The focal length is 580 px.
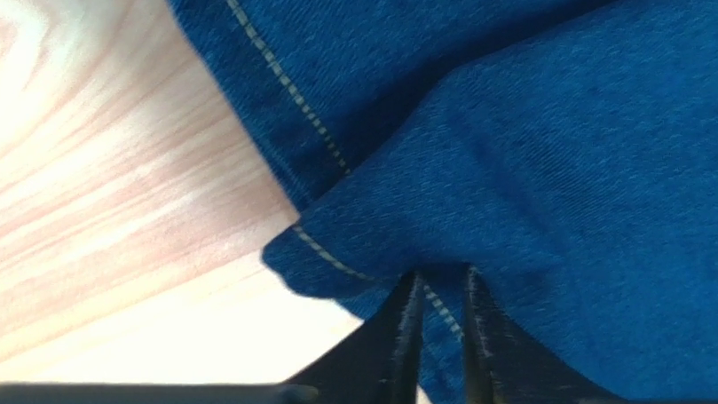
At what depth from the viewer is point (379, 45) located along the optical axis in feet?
0.427

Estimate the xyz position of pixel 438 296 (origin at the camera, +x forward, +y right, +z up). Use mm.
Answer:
(150, 21, -25)

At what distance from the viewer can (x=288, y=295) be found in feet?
0.581

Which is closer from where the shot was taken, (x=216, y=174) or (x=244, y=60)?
(x=244, y=60)

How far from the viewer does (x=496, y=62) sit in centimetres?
13.0

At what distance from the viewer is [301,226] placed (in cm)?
13.5

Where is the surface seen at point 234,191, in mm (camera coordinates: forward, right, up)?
(159, -32, 3)

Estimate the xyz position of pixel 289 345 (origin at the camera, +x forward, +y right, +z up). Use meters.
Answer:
(0.186, -0.021, -0.045)

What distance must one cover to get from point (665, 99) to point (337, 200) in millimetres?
85

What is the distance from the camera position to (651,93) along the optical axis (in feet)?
0.438

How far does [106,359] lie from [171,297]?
29 mm

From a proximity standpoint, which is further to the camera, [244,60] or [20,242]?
[20,242]

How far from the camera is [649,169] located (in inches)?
5.64

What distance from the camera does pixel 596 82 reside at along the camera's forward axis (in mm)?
131

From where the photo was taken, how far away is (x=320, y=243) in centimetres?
13.7

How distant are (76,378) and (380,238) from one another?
0.109 metres

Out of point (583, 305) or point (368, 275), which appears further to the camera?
point (583, 305)

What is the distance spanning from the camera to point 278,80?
0.131 m

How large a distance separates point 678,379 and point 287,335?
0.462 feet

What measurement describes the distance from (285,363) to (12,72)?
0.108 metres

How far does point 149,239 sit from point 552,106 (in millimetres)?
111
